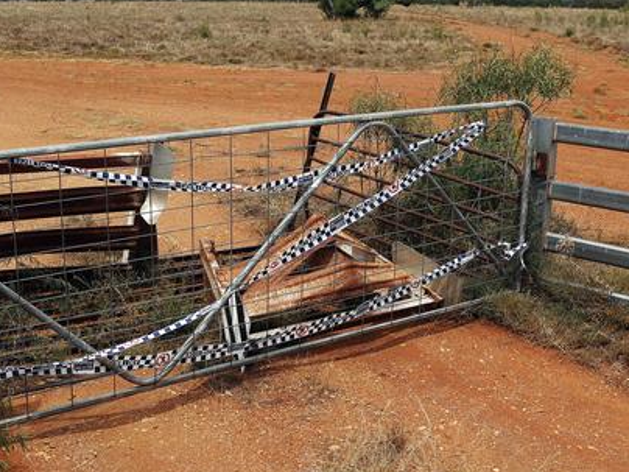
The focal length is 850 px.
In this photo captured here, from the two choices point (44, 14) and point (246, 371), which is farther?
point (44, 14)

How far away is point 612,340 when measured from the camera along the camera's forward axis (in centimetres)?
606

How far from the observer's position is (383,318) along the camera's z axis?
6273 millimetres

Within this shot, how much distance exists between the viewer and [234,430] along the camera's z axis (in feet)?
15.9

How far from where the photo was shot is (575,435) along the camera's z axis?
4.99m

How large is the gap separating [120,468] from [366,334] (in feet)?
7.68

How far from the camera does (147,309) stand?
6.17 metres

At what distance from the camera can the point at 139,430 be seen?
4781 mm

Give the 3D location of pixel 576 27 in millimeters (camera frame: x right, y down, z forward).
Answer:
(14250, -11380, 48214)

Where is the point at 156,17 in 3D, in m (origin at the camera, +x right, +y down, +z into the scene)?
(-11.26, -15.55, 60.41)

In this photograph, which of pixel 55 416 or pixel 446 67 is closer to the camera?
pixel 55 416

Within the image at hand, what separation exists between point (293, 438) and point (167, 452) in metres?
0.71

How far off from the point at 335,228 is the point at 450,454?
5.79 ft

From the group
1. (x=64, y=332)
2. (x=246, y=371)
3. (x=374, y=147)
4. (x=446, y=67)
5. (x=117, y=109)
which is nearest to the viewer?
(x=64, y=332)

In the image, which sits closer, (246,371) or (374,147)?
(246,371)

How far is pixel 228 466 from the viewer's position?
4.49 m

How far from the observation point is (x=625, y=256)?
6.30 metres

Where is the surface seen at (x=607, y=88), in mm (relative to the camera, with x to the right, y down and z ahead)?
(7812, -3951, 23672)

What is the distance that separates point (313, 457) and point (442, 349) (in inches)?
69.6

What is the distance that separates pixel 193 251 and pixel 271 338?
178 cm

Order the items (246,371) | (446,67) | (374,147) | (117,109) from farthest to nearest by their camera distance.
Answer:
(446,67) > (117,109) > (374,147) > (246,371)

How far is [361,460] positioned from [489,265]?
2779 mm

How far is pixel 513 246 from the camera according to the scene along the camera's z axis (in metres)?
6.78
